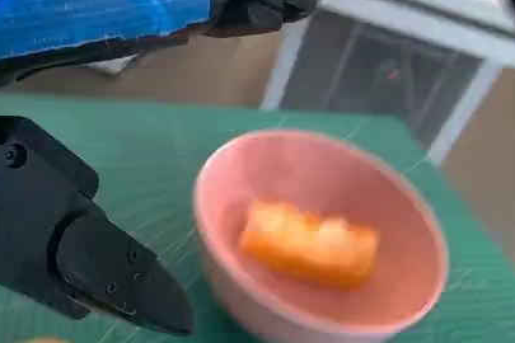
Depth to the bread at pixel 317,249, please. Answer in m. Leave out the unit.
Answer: 0.399
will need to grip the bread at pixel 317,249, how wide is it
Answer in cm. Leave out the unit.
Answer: 5.1
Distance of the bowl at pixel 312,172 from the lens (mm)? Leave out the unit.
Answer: 463
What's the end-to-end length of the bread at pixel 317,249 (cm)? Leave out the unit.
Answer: 10.8
